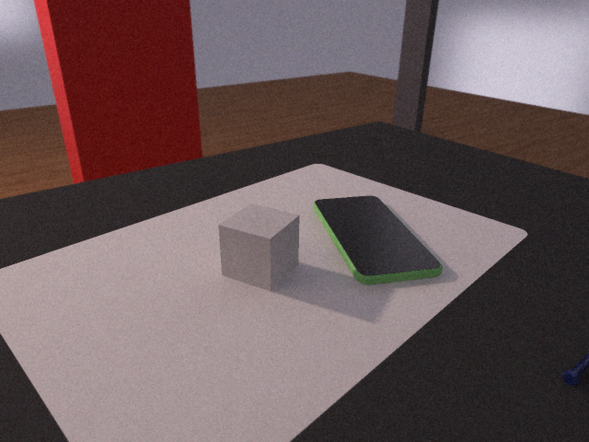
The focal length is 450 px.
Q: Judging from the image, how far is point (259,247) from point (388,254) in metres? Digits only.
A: 0.117
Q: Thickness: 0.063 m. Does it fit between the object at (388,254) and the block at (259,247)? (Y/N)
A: N
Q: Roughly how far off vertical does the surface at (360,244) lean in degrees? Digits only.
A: 90
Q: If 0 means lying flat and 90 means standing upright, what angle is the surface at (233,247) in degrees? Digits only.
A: 90
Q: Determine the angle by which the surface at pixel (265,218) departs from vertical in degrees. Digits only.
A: 90
